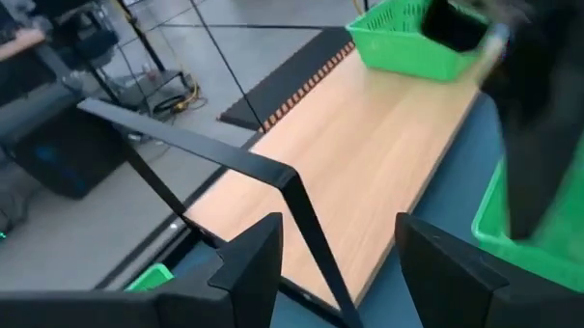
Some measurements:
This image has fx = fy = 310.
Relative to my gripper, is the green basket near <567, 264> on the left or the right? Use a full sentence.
To line up with the green basket near <567, 264>, the gripper must shift right.
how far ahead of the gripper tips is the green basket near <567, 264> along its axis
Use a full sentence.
The forward distance from the fingertips along the gripper's axis to the green basket near <567, 264> is 60 millimetres.
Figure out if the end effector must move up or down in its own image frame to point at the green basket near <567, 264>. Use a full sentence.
For the fingers to point right at the green basket near <567, 264>, the wrist-cam view says move down.
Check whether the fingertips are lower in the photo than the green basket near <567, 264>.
No.
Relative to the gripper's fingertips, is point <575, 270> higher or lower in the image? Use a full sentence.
Point <575, 270> is lower in the image.
